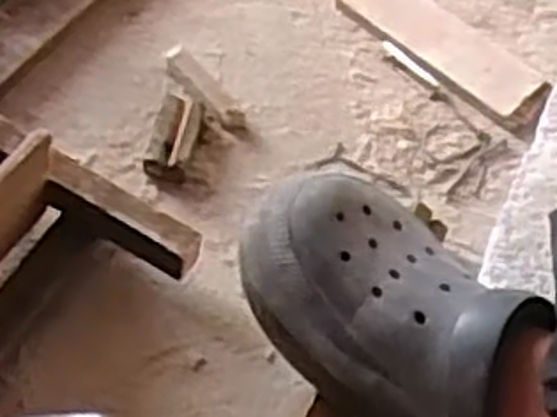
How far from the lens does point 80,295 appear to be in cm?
69.3

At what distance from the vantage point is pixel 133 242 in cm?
69.3

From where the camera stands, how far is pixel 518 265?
662mm

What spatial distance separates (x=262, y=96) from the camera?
81.4 cm

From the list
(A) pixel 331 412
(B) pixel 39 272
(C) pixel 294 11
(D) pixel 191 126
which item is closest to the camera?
(A) pixel 331 412

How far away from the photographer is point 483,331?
1.872 ft

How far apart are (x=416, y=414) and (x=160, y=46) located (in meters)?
0.381

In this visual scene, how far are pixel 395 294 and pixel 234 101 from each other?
0.865 feet

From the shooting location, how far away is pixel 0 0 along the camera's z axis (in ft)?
2.682

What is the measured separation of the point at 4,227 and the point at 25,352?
8.2cm

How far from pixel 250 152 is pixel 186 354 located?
171 mm

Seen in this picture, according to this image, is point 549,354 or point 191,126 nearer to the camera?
point 549,354

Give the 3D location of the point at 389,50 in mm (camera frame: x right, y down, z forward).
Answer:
(87, -124, 847)

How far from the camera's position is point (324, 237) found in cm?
58.7

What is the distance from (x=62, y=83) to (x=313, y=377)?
0.324m

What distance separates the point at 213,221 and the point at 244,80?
0.132m

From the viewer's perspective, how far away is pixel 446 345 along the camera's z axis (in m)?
0.568

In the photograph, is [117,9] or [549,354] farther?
[117,9]

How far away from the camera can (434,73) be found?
0.836 m

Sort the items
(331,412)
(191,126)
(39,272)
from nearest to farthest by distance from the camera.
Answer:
(331,412) < (39,272) < (191,126)

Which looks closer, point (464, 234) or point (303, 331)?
point (303, 331)

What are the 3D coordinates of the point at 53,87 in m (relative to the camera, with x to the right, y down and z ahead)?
(-0.167, -0.090, 0.801)

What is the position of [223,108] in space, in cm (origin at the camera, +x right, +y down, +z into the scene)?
(-4.0, -7.3, 79.1)
